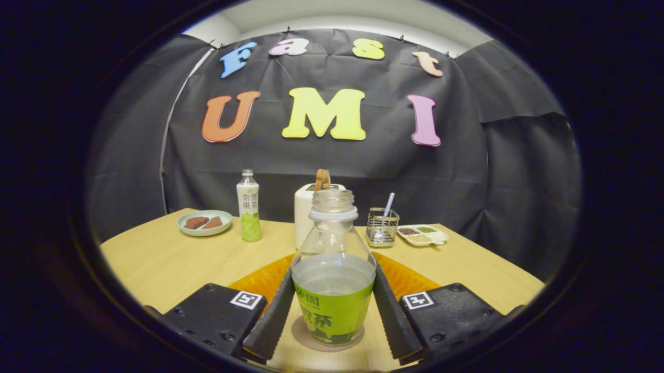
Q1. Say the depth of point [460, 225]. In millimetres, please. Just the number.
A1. 672

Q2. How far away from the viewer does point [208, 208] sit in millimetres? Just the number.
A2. 615

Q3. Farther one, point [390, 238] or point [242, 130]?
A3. point [242, 130]

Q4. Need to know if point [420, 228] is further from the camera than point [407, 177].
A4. no

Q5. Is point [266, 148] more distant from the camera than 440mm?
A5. yes

